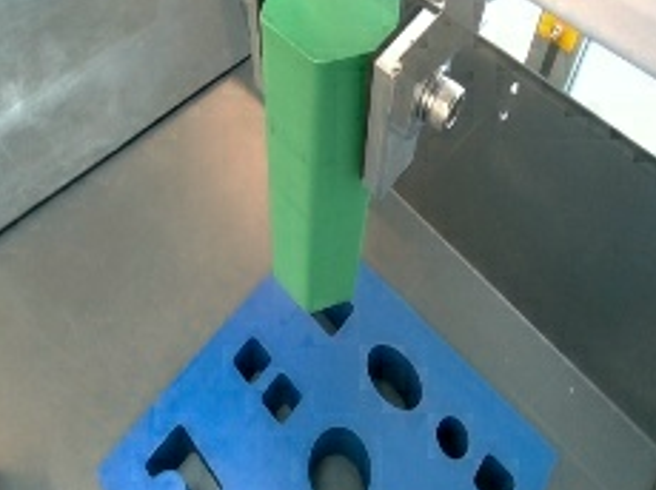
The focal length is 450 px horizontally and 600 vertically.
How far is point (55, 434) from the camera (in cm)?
36.3
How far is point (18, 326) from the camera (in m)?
0.410
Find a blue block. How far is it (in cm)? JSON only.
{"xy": [437, 462], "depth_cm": 30.7}
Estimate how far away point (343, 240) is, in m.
0.158
